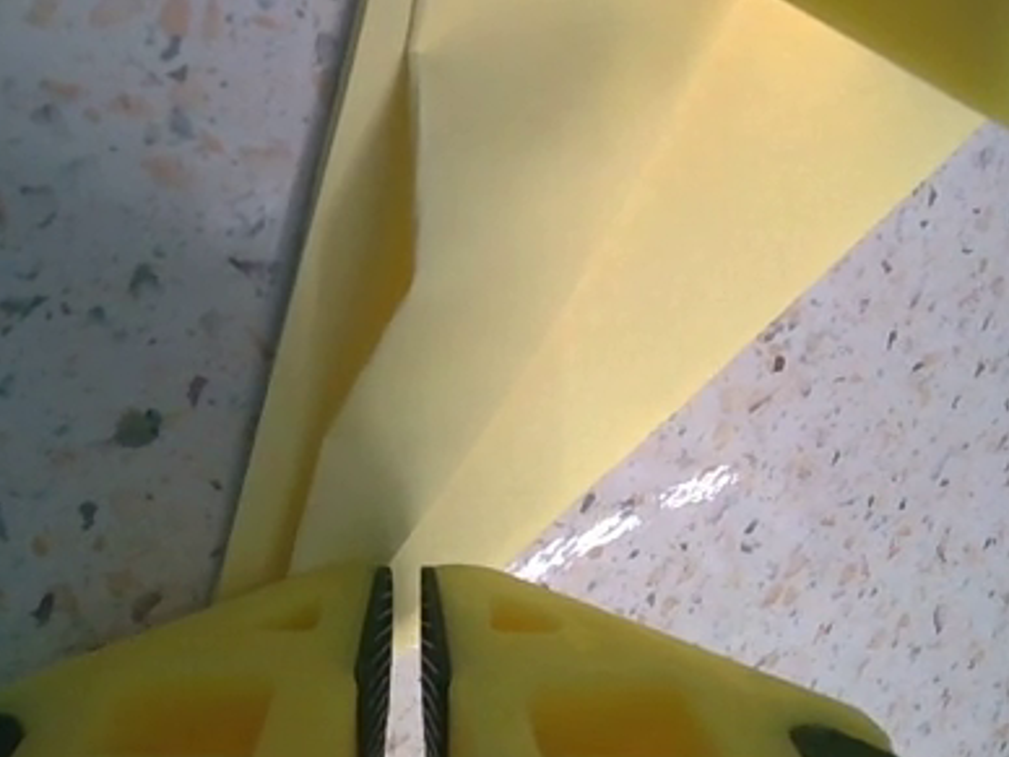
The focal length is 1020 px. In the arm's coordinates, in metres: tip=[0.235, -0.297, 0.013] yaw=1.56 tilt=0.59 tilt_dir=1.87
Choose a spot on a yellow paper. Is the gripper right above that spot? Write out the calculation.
Yellow paper: at (602, 154)
Spot straight below the gripper: (378, 584)
Error right in the image ≈ 0.024 m
Error up in the image ≈ 0.039 m
Image right, in the arm's axes = (cos(yaw), sin(yaw)) = (cos(1.56), sin(1.56)) = (0.011, 1.000)
Image up, in the arm's axes = (-sin(yaw), cos(yaw)) = (-1.000, 0.011)
Move = error right × image right + error up × image up = 0.024 × (0.011, 1.000) + 0.039 × (-1.000, 0.011) = (-0.039, 0.024) m
Goal = tip + move = (0.235, -0.297) + (-0.039, 0.024) = (0.196, -0.273) m
Distance to move = √((-0.039)² + 0.024²) = 0.046 m
Lined up (within 0.02 m)? 0.046 ≥ 0.02, so no
